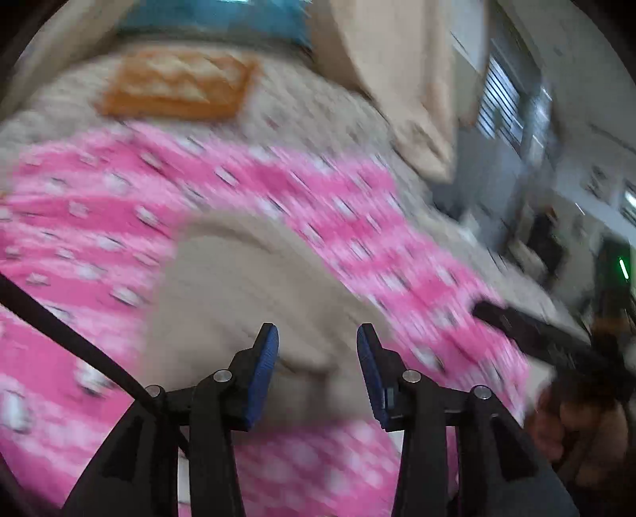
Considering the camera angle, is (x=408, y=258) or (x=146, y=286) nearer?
(x=146, y=286)

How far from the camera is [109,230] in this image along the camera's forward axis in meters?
0.36

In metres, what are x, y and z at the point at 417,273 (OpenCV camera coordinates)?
(0.203, 0.014, 0.477)

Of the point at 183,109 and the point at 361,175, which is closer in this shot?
the point at 183,109

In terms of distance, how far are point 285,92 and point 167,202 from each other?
0.43 m

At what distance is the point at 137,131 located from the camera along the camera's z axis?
14.50 inches

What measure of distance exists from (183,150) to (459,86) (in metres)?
1.62

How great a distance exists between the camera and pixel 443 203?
0.87m

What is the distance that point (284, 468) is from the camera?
0.14 m

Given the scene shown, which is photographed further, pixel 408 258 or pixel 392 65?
pixel 392 65

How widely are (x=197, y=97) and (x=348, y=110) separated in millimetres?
448

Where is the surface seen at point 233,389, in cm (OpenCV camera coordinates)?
(-2.7, 3.9, 6.8)

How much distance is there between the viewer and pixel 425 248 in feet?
1.82

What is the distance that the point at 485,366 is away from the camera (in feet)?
0.89

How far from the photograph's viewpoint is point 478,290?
406 mm

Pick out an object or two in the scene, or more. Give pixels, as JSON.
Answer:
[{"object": "folded garment", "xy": [247, 294]}, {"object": "blanket", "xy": [80, 223]}]

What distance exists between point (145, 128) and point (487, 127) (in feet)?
7.89

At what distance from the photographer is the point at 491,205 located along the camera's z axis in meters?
1.02
